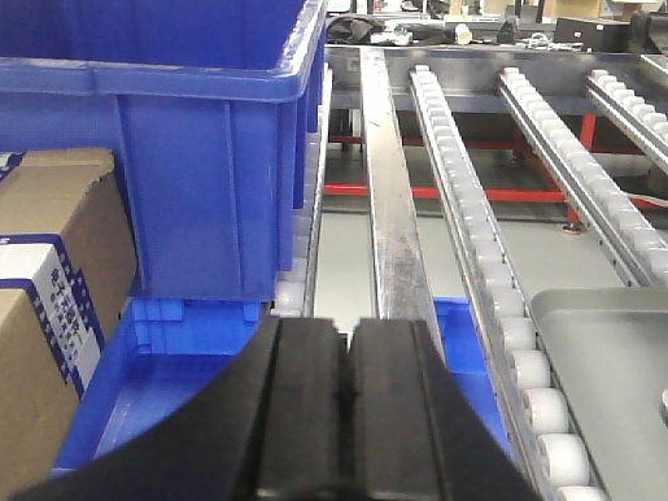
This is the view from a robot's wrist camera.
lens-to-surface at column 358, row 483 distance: 7.5 centimetres
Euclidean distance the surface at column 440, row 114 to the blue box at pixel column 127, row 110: 53.9 centimetres
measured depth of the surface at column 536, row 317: 45.8 centimetres
